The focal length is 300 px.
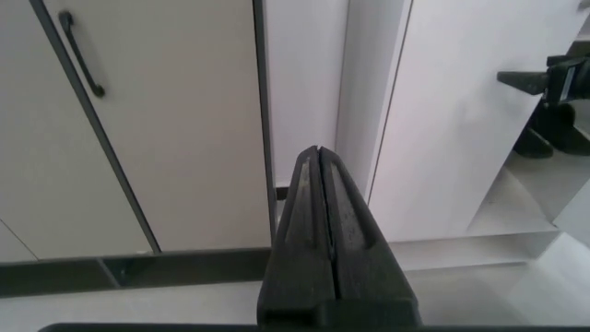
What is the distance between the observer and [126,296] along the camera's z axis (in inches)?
27.23

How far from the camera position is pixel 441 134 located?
486 mm

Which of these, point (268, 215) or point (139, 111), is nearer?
point (139, 111)

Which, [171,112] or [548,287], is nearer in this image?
[171,112]

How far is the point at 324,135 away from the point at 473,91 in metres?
0.393

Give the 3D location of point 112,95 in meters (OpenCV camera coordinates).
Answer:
(-0.242, -0.100, 0.398)

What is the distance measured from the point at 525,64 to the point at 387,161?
23.4cm

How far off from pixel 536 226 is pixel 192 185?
29.55 inches

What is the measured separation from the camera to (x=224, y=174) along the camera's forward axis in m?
0.497

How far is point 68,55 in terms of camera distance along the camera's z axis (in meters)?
0.367

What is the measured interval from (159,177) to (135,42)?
0.700 feet

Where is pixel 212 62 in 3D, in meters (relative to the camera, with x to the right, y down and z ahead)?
(-0.104, -0.137, 0.379)

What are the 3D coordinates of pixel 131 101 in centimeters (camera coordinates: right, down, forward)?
(-22.1, -9.3, 40.5)

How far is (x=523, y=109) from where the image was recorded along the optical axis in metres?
0.469

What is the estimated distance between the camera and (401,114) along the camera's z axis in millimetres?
457

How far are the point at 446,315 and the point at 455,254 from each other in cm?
15.7

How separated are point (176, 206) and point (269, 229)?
0.594ft

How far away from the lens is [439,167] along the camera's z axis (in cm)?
53.2

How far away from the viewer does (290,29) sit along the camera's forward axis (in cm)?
60.6

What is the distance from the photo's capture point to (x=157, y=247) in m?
0.604
